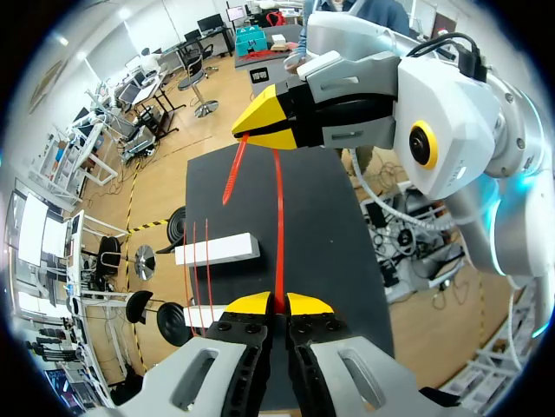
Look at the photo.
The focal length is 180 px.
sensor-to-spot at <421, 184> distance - 0.088 meters
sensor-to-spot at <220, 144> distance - 1.834 meters
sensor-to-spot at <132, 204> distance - 1.759 meters
